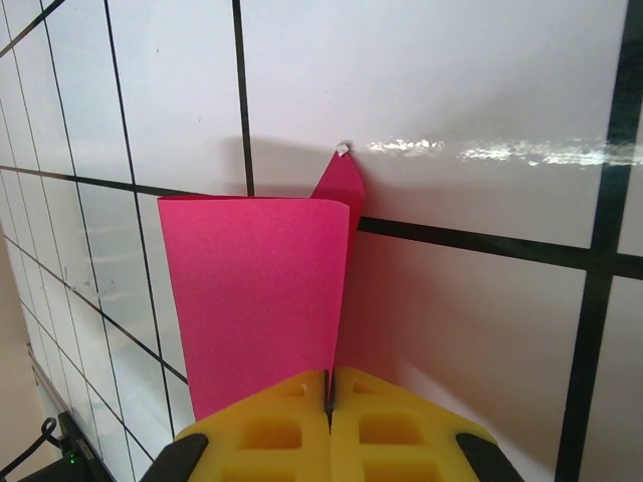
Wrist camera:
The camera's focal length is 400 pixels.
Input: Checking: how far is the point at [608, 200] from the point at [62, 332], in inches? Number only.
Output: 19.3
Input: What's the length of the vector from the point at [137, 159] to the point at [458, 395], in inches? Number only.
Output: 6.9
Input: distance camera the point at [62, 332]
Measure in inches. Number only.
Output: 16.5
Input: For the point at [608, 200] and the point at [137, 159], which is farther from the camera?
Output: point at [137, 159]
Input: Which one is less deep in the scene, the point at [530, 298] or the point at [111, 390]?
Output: point at [530, 298]
